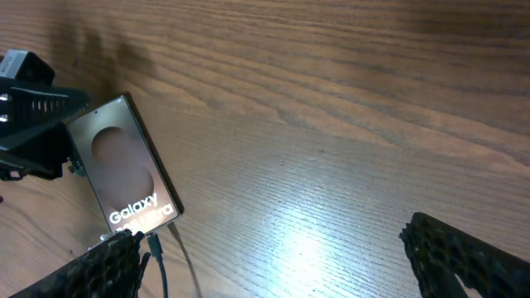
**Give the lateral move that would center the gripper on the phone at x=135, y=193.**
15.0 cm left

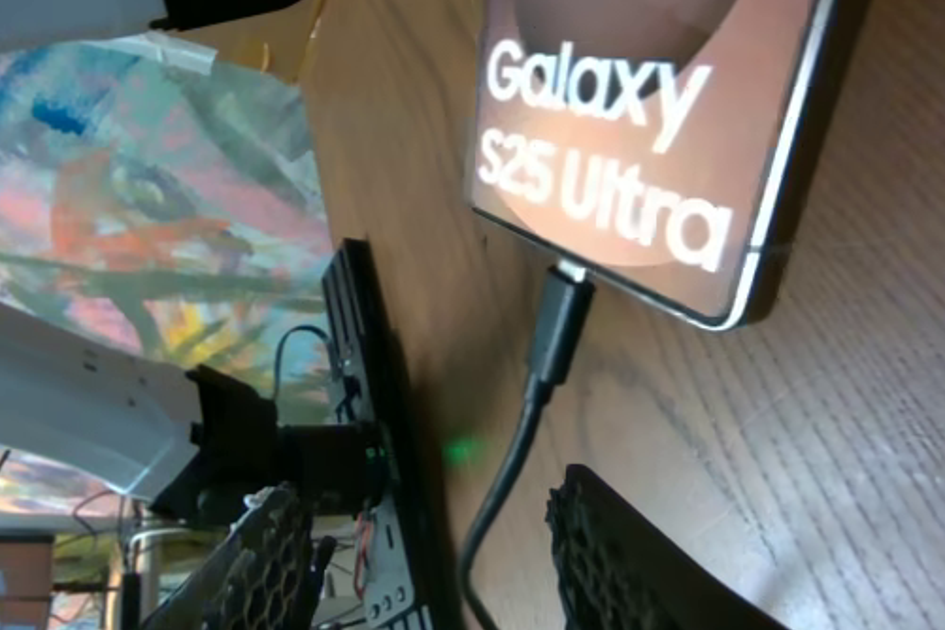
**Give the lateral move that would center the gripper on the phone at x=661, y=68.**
3.9 cm right

